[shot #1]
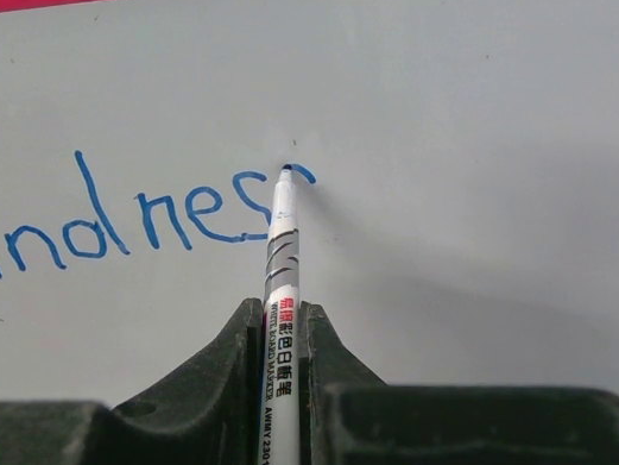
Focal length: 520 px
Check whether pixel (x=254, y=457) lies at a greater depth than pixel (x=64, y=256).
No.
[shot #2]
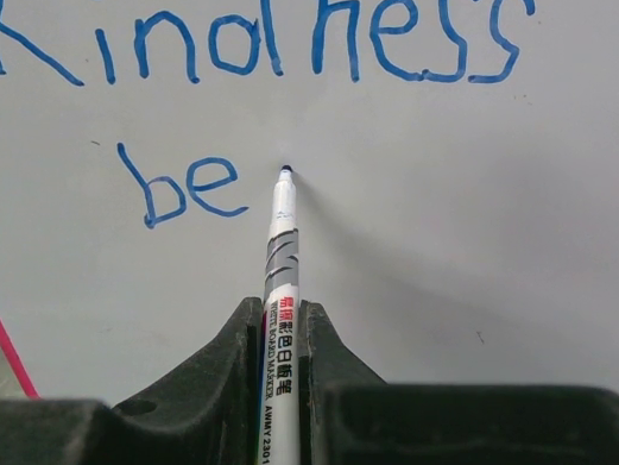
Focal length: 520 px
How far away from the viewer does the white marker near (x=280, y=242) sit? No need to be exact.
About 15 cm from the camera.
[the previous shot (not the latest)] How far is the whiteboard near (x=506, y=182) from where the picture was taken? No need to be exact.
That's 20 cm.
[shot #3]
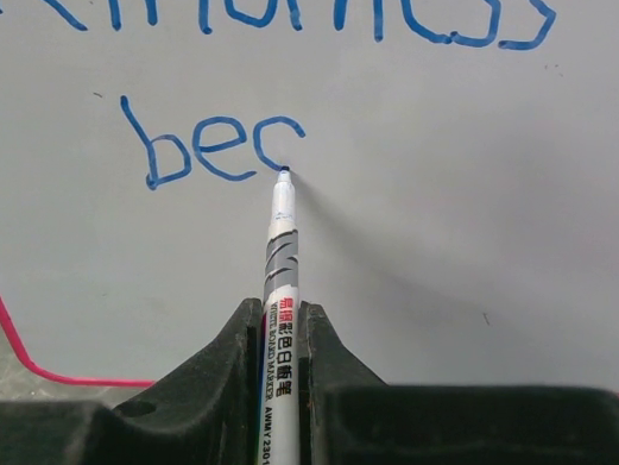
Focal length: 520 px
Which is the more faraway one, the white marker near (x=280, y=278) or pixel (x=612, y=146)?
Pixel (x=612, y=146) is more distant.
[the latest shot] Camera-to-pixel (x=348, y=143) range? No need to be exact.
Maybe 18 cm.
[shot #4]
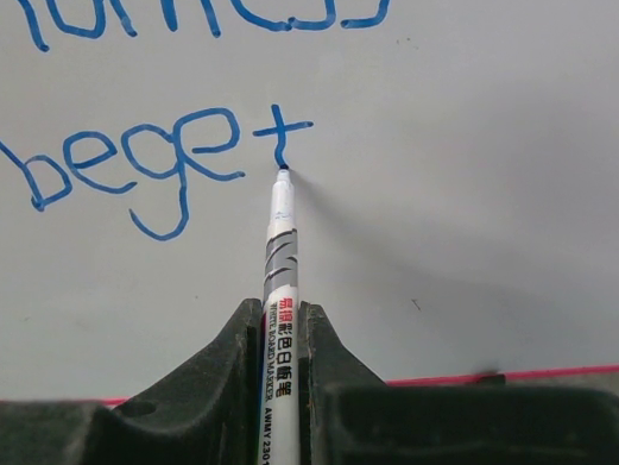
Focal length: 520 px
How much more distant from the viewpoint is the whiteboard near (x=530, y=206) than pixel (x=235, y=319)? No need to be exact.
Approximately 8 cm.
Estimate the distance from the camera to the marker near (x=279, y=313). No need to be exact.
Around 13 cm.
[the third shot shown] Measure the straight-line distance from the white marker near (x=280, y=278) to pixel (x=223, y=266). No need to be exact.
I'd say 9 cm.
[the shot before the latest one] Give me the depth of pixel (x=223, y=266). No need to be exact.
Around 22 cm.
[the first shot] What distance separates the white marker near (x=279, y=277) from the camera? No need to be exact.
I'd say 14 cm.
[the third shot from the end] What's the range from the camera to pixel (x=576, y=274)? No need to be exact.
It's roughly 23 cm from the lens.
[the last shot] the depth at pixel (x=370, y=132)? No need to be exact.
Pixel (x=370, y=132) sits about 18 cm away.
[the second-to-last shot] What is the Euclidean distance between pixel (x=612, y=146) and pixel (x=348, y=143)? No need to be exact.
10 cm
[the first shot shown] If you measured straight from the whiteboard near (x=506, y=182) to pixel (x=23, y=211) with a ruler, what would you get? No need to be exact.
That's roughly 18 cm.
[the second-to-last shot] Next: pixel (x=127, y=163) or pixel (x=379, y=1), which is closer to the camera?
It's pixel (x=379, y=1).
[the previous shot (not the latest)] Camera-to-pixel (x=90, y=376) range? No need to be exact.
Roughly 27 cm from the viewpoint.
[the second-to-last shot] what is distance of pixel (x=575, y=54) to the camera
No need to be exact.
About 16 cm from the camera.
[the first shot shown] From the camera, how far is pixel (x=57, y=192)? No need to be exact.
I'd estimate 19 cm.
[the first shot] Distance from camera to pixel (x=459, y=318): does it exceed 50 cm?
No.
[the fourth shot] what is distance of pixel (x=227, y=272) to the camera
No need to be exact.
22 cm or so.
